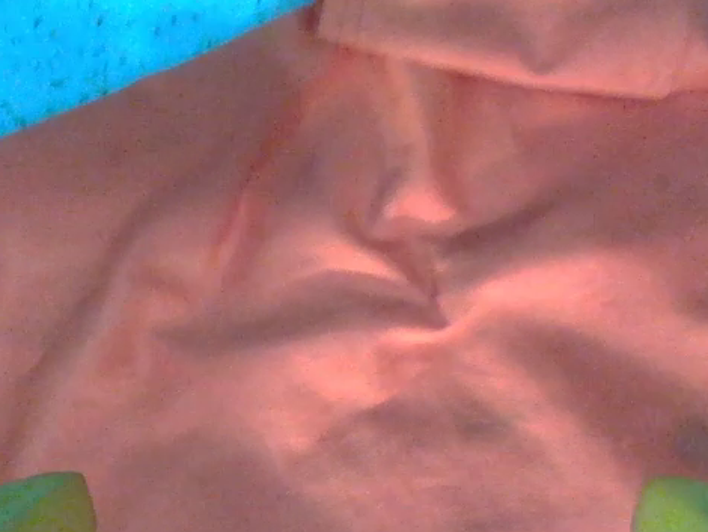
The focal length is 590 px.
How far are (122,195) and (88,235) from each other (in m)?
0.020

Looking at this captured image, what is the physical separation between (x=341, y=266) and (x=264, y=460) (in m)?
0.078

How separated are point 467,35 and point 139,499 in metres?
0.217

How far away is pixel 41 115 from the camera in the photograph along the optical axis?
22.4cm

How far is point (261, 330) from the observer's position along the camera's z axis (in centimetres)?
22.0

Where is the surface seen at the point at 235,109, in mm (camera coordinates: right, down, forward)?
(-45, -60, 227)

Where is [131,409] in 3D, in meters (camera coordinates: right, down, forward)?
(-0.083, 0.053, 0.216)

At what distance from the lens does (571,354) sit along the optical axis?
0.734ft

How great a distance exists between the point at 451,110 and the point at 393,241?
2.21 inches

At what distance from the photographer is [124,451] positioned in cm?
21.4

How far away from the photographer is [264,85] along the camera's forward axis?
0.229 metres

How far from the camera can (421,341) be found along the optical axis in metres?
0.221

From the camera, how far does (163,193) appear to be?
223 millimetres

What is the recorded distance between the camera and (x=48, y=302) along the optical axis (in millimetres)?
218

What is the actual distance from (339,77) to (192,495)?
6.61 inches

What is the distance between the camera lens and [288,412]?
0.217 m

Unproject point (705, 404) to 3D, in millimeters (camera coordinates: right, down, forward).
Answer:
(137, 54, 224)

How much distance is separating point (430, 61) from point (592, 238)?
0.307 feet
